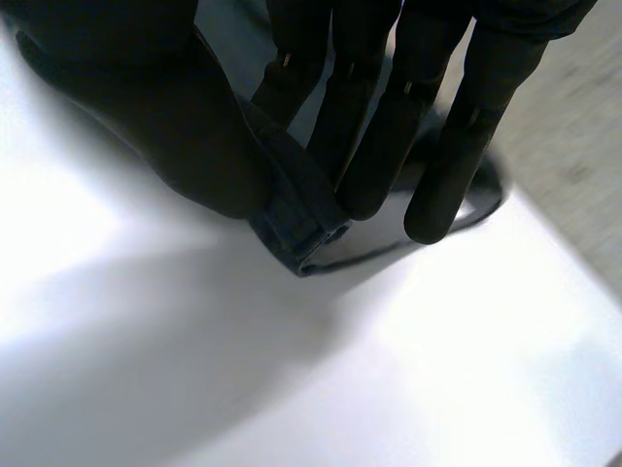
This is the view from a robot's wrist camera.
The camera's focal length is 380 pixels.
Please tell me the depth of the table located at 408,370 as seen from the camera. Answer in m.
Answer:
0.191 m.
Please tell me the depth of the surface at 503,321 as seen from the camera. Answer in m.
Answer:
0.264 m.
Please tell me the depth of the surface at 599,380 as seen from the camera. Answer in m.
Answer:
0.287 m.
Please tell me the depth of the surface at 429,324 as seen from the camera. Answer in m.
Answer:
0.219 m.
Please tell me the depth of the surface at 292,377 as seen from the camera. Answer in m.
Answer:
0.157 m.
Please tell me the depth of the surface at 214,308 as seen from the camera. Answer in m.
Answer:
0.159 m.
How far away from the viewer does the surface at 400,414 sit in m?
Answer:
0.172 m.
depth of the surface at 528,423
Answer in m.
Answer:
0.213 m.
